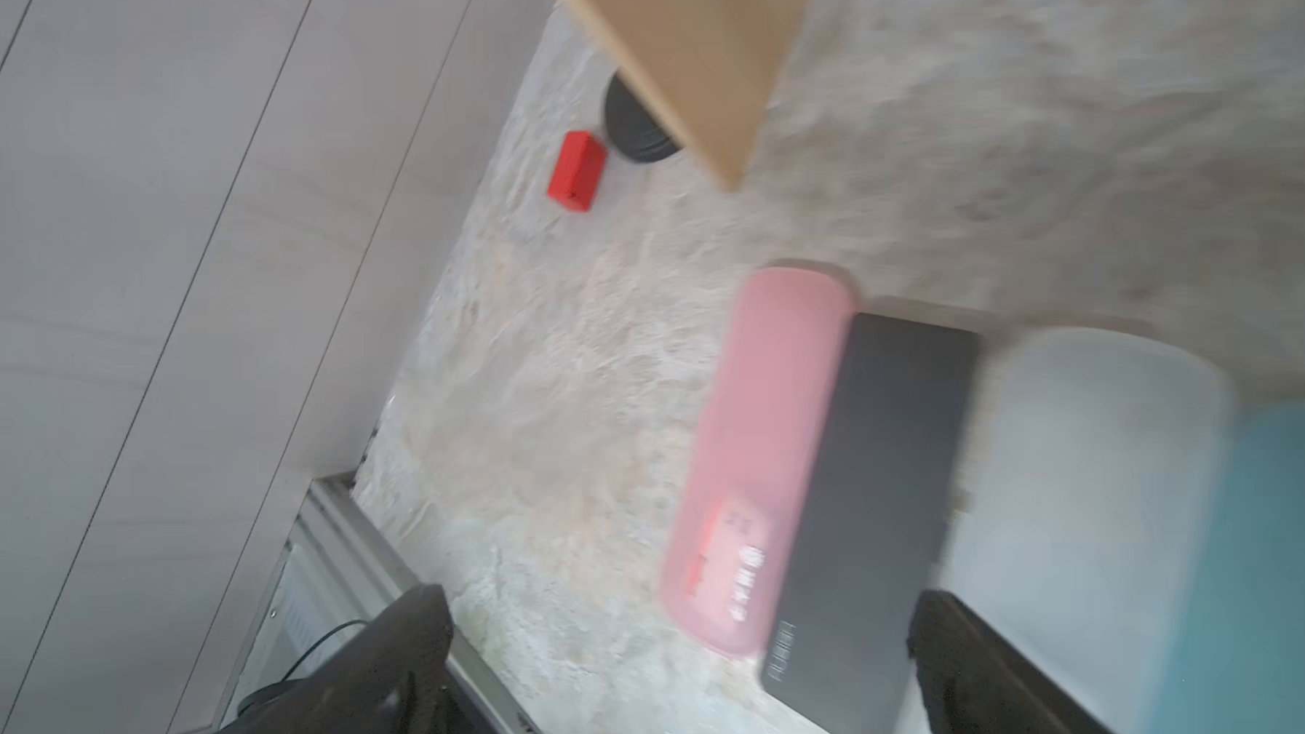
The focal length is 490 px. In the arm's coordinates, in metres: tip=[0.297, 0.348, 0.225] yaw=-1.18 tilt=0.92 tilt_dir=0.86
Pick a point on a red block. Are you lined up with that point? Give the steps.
Red block: pixel (584, 150)
Where the gripper would land if lowered straight down: (873, 542)
Gap right in the picture ≈ -0.200 m
Gap up in the picture ≈ 0.286 m
Picture right, in the arm's axes = (cos(yaw), sin(yaw)) = (cos(-1.18), sin(-1.18)) = (0.381, -0.925)
Picture up, in the arm's axes = (-sin(yaw), cos(yaw)) = (0.925, 0.381)
Move = gap right * picture right + gap up * picture up = -0.200 * (0.381, -0.925) + 0.286 * (0.925, 0.381) = (0.188, 0.294) m
Goal = tip + move = (0.297, 0.348) + (0.188, 0.294) = (0.485, 0.642) m
Distance to move = sqrt(0.188^2 + 0.294^2) = 0.349 m
Lined up (within 0.02 m)? 0.349 >= 0.02, so no
